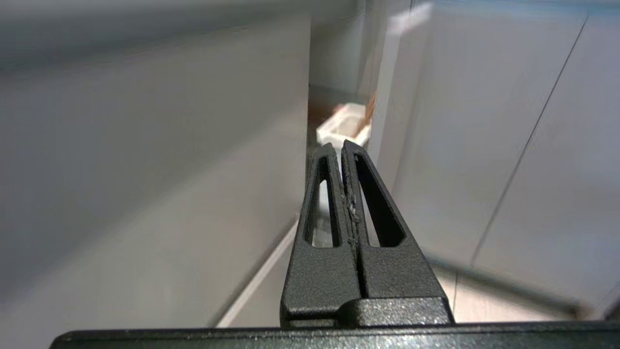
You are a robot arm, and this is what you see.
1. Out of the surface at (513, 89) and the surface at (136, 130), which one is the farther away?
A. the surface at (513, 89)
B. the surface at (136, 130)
A.
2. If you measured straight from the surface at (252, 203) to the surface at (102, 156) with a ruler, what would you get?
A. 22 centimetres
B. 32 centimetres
A.
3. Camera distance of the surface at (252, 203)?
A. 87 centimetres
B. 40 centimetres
B.
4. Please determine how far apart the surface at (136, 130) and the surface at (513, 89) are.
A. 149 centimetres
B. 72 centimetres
B.
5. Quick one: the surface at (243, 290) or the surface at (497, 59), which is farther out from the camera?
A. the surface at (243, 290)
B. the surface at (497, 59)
B.
